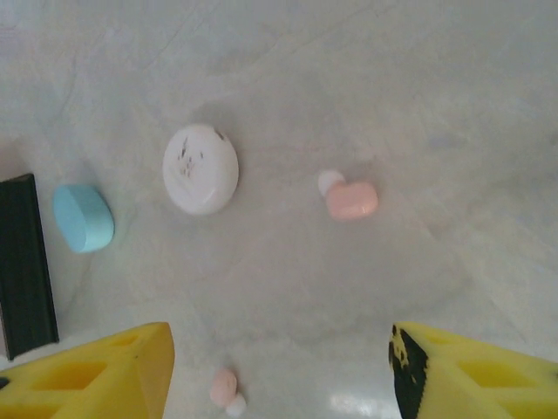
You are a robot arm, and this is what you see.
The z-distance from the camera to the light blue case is 0.250 meters.
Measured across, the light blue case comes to 0.042 meters.
